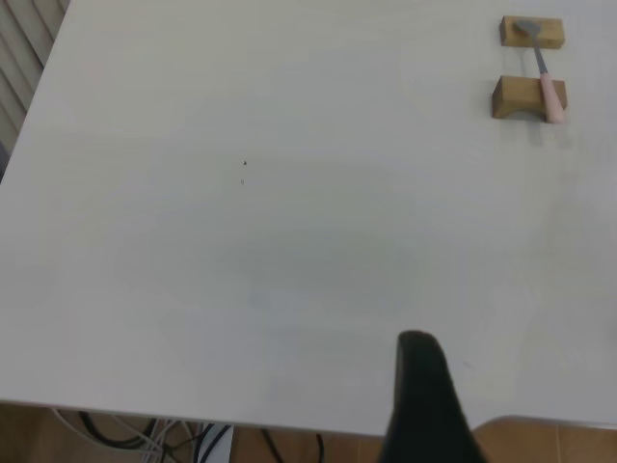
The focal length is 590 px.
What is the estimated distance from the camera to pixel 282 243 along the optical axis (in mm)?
517

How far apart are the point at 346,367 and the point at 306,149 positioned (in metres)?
0.213

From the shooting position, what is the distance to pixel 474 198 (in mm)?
540

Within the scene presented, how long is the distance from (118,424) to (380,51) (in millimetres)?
1100

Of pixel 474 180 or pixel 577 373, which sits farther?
pixel 474 180

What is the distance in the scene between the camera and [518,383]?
1.523ft

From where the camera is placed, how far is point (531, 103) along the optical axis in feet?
1.835

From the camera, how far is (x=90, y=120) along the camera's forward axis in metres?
0.576

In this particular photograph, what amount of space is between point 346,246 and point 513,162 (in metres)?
0.182

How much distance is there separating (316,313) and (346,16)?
0.340m

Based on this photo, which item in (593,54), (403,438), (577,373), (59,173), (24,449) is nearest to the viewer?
(403,438)

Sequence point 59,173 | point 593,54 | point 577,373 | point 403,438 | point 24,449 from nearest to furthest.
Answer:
point 403,438 → point 577,373 → point 59,173 → point 593,54 → point 24,449

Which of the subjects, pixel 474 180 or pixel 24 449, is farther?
pixel 24 449

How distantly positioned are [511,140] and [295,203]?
0.218m

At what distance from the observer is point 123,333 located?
480 mm

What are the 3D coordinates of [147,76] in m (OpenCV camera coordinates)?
(-0.169, -0.164, 0.601)

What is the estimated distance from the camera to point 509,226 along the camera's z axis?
52.7 centimetres

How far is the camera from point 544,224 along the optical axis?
528mm

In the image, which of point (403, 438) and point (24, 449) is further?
point (24, 449)

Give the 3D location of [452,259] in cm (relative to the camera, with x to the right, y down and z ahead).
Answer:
(11.9, 1.9, 51.1)

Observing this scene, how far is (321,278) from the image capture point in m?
0.502

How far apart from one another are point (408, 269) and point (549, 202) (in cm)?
14.8

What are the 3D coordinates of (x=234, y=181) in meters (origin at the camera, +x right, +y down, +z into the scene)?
(-0.074, -0.052, 0.546)
